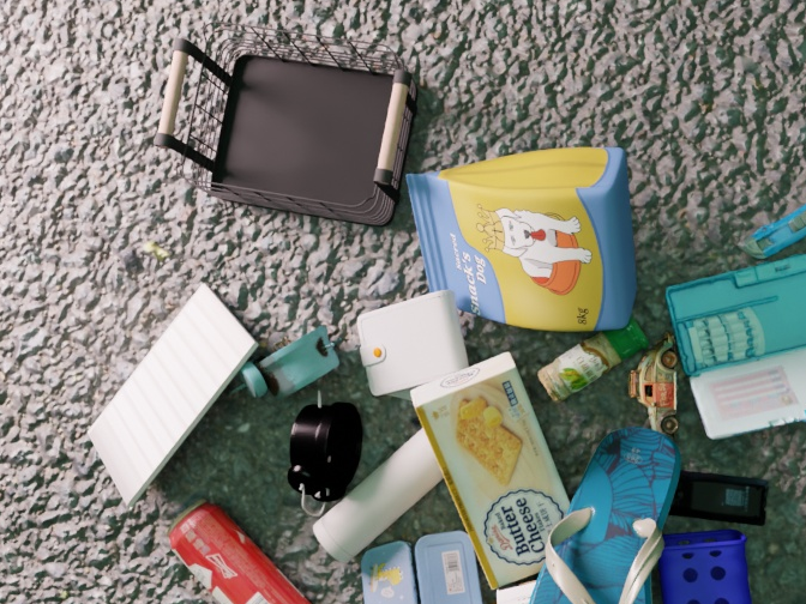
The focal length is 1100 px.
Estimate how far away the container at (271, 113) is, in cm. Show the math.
Edges: (163, 99), (410, 141)
True size ~ 25.4 cm
Apparent size = sqrt((410 - 163)**2 + (141 - 99)**2) = 251 px
Depth = focal length * true size / apparent size = 1100 * 25.4 / 251 = 111.3 cm
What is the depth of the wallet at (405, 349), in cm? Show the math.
Edges: (361, 360), (461, 329)
True size ~ 10.6 cm
Apparent size = sqrt((461 - 361)**2 + (360 - 329)**2) = 105 px
Depth = focal length * true size / apparent size = 1100 * 10.6 / 105 = 111.0 cm
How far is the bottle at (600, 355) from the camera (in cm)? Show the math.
Edges: (544, 388), (640, 327)
True size ~ 11.3 cm
Apparent size = sqrt((640 - 544)**2 + (388 - 327)**2) = 114 px
Depth = focal length * true size / apparent size = 1100 * 11.3 / 114 = 109.0 cm
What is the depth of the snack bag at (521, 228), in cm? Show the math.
Edges: (419, 238), (634, 240)
True size ~ 20.6 cm
Apparent size = sqrt((634 - 419)**2 + (240 - 238)**2) = 215 px
Depth = focal length * true size / apparent size = 1100 * 20.6 / 215 = 105.4 cm
